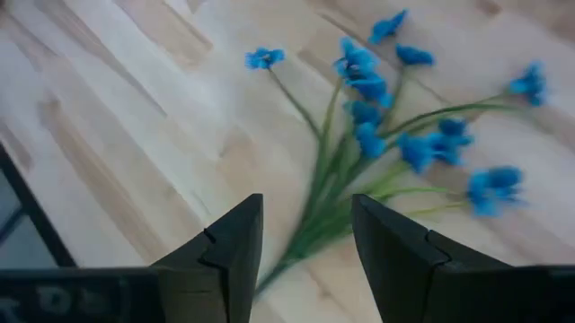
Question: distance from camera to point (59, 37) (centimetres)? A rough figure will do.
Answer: Estimated at 37 cm.

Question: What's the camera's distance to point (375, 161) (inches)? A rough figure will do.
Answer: About 9 in.

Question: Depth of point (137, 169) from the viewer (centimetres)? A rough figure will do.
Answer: About 31 cm.

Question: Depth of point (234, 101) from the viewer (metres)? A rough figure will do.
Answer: About 0.29 m from the camera.

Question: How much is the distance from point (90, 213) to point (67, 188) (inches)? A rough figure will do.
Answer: About 2 in, straight-line.

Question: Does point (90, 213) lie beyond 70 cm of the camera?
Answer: No.

